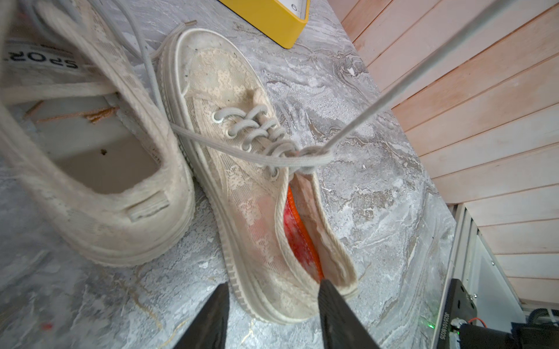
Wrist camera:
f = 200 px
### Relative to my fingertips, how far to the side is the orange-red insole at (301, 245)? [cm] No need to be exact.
2 cm right

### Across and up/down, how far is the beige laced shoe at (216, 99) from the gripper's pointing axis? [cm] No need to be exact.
5 cm left and 7 cm up

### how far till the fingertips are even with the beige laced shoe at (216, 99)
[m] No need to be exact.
0.10 m

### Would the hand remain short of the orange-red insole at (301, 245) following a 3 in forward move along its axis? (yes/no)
No

